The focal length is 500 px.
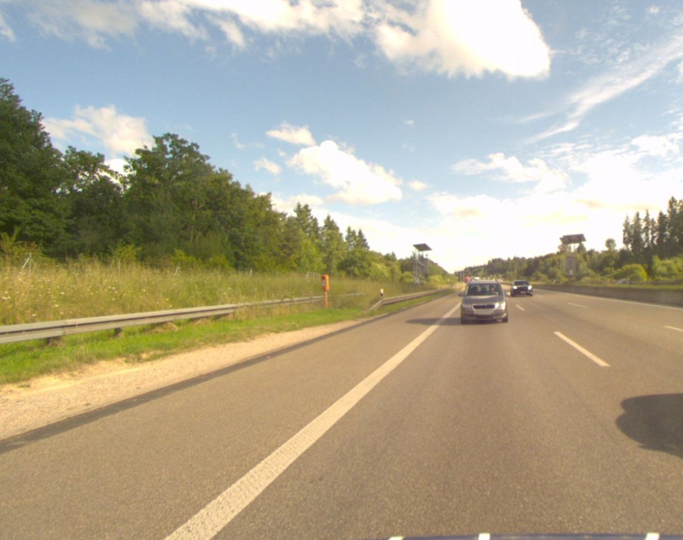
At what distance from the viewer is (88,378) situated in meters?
10.6

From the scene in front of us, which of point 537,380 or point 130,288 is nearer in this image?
point 537,380

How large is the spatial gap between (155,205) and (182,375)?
237ft

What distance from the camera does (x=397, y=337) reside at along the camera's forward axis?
1566 centimetres

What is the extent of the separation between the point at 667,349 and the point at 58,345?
41.9ft

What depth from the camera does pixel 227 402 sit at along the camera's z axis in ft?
26.9

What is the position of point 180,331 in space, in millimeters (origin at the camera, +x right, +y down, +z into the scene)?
(-4260, 1806, 16186)

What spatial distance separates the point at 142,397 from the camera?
8998 millimetres

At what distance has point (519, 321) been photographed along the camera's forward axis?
60.5ft

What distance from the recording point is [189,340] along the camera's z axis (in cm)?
1460

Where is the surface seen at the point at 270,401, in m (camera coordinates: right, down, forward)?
(-0.92, 1.96, 7.93)

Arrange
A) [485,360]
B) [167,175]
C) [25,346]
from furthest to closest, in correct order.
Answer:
[167,175] > [25,346] > [485,360]

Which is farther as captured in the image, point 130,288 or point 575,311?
point 575,311

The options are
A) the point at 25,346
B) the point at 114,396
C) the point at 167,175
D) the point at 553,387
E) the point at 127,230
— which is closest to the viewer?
the point at 553,387

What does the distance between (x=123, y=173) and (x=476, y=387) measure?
294 feet

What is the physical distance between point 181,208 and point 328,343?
6592cm

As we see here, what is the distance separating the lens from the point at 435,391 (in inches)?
298

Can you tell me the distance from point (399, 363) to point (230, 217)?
77573 mm

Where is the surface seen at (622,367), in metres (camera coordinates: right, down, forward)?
(5.12, 1.79, 8.10)

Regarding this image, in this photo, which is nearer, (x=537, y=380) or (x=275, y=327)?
(x=537, y=380)

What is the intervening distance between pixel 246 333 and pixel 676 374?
12471 mm

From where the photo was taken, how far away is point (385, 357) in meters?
11.5

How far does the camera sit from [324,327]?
19616mm
